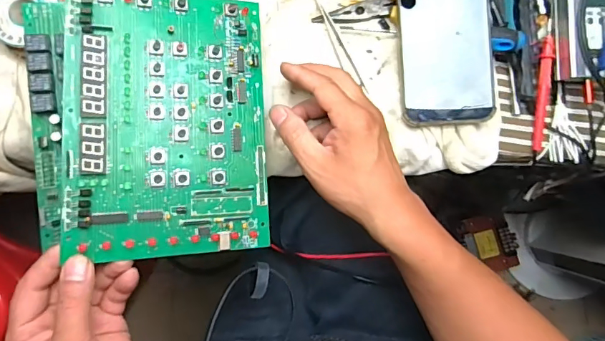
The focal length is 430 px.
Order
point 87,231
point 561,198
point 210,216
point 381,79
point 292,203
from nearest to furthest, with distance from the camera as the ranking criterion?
1. point 87,231
2. point 210,216
3. point 381,79
4. point 292,203
5. point 561,198

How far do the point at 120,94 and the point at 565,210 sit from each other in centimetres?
90.3

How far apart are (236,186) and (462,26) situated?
247 millimetres

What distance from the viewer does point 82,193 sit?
31.3cm

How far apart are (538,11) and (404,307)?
32.4 cm

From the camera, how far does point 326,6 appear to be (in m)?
0.418

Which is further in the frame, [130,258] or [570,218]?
[570,218]

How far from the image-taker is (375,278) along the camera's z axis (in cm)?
44.8

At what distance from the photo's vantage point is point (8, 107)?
40.1 centimetres

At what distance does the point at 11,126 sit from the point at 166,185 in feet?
0.644

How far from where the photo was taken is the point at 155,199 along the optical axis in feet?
1.099

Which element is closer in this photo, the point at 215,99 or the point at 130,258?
the point at 130,258

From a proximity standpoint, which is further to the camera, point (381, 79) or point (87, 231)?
point (381, 79)

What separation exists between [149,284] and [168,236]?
0.777 metres

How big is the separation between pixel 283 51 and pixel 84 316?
0.281 metres

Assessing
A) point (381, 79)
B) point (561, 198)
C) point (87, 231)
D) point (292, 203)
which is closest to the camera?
point (87, 231)

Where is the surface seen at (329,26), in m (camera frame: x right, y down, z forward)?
(0.026, -0.140, 0.408)

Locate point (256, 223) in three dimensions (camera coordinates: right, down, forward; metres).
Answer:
(-0.040, 0.044, 0.367)

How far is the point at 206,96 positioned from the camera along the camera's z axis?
356 mm

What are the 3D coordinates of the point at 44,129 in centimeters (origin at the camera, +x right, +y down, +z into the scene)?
(-23.1, -3.7, 36.7)

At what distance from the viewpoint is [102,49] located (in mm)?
317

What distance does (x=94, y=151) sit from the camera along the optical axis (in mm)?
312

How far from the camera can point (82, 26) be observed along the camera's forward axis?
31.8cm
